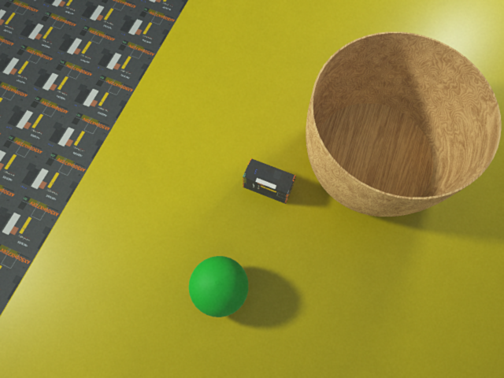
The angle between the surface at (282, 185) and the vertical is 90 deg.
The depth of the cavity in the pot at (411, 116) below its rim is 122 mm.
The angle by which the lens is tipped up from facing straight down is 19 deg.
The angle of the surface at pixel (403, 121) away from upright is 90 deg.
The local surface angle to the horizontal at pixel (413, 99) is 75 deg.
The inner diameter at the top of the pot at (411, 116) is 194 mm.
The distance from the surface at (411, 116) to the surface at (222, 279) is 340 mm.
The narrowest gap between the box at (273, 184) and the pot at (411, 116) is 22 mm.
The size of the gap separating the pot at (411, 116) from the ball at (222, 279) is 134 mm.
